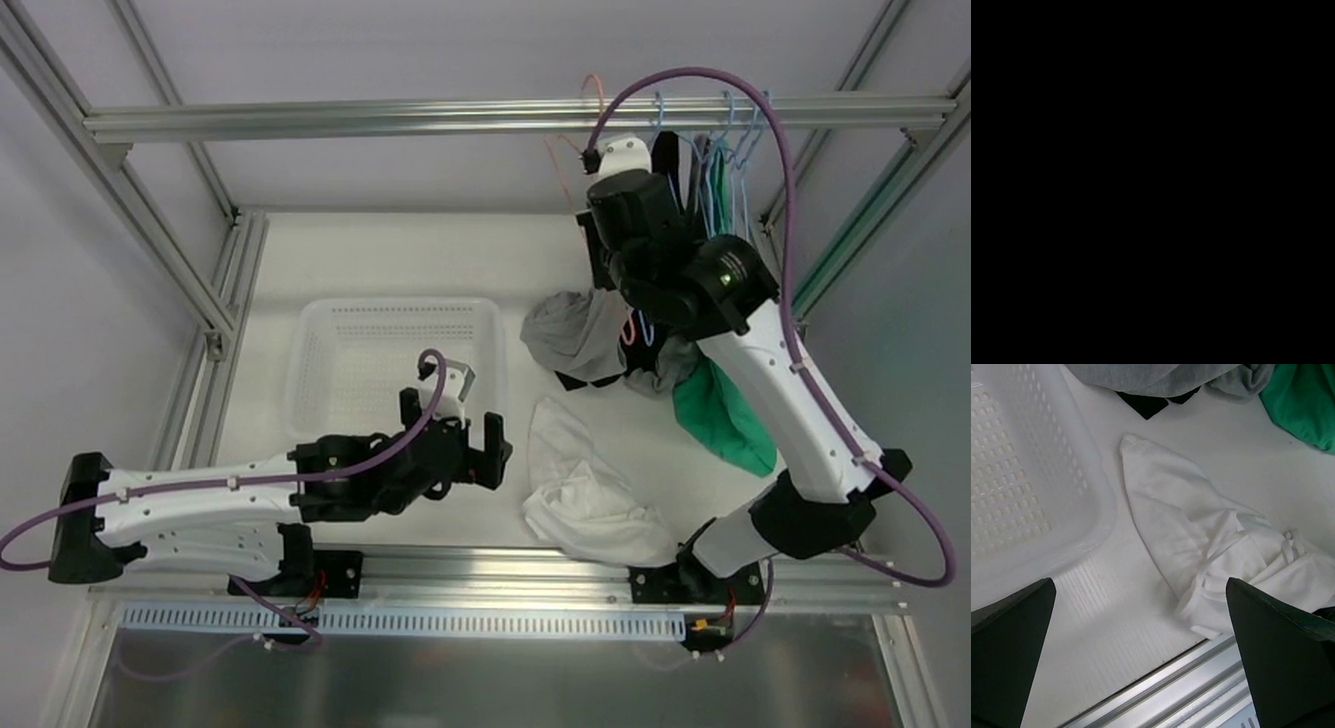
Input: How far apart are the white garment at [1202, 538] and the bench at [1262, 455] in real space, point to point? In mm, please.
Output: about 180 mm
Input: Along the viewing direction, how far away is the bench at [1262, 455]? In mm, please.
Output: about 428 mm
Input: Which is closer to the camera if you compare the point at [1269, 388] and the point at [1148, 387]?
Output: the point at [1148, 387]
